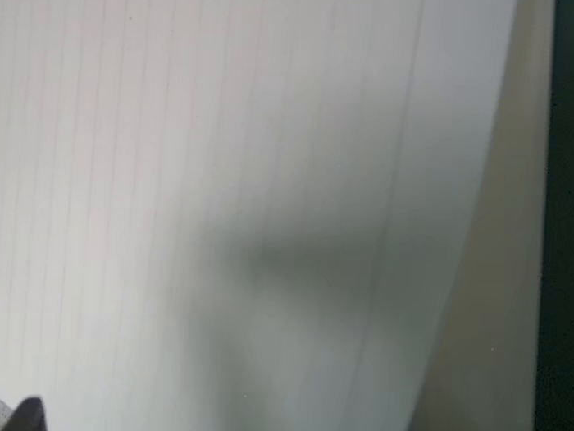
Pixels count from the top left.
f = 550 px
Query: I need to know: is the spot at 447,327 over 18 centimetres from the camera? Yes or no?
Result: no
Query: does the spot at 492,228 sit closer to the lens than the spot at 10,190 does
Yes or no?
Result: yes
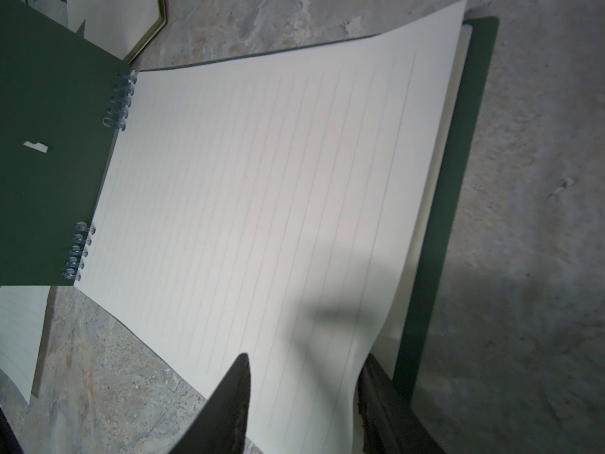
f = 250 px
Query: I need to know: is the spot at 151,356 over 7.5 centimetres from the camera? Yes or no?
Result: yes
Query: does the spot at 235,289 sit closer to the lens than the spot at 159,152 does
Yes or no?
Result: yes
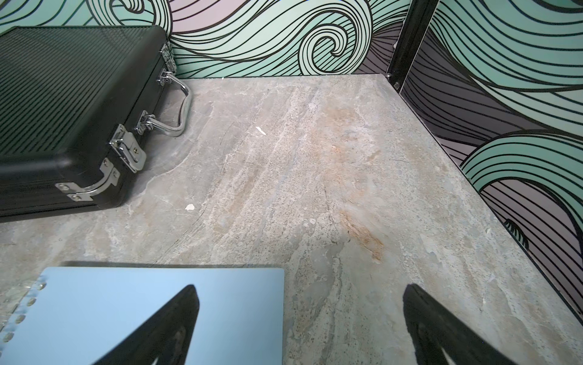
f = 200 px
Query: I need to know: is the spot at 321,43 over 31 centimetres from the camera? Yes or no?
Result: yes
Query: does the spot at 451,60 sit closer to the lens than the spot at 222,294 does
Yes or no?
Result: no
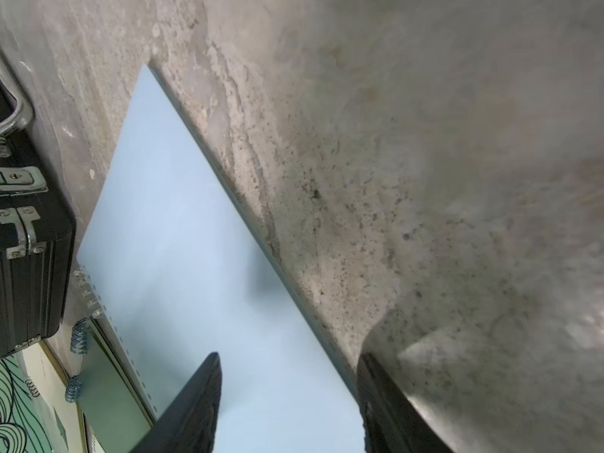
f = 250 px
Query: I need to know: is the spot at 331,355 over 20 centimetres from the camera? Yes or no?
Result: no
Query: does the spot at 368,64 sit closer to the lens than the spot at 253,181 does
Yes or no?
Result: yes
